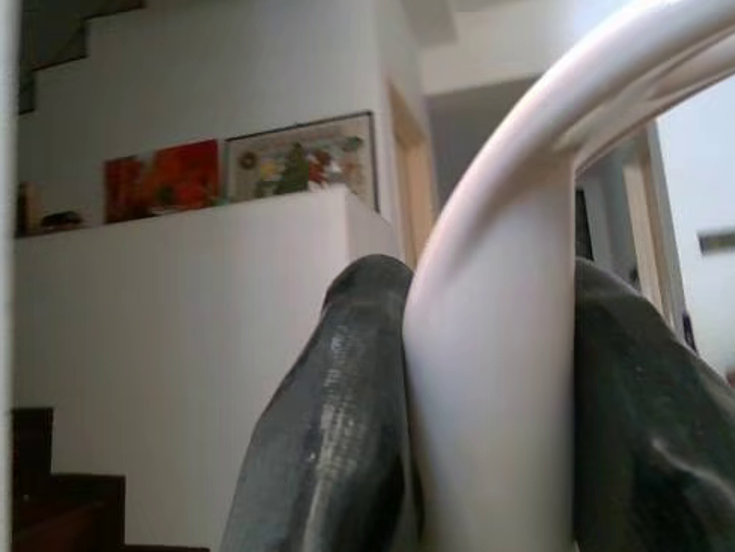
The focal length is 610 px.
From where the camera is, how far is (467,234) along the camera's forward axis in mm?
64

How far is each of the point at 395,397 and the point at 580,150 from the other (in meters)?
0.032

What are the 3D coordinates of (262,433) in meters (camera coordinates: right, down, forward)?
(-0.010, 0.015, 0.059)

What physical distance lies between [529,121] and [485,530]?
0.151 ft

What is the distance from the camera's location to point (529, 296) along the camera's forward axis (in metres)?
0.064

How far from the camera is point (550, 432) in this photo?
67 millimetres

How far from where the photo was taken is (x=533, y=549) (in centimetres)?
7.0

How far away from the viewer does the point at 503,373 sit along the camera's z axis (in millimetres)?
65

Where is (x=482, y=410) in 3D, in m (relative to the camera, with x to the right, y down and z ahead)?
(0.013, 0.015, 0.066)

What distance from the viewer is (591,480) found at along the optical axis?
6.3 cm

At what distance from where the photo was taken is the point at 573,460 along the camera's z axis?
0.068 meters

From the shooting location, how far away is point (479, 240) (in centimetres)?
6.4

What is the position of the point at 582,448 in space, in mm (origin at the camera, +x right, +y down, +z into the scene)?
(24, 19, 66)

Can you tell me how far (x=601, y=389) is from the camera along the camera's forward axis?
62 millimetres

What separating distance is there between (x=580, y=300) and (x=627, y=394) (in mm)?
14
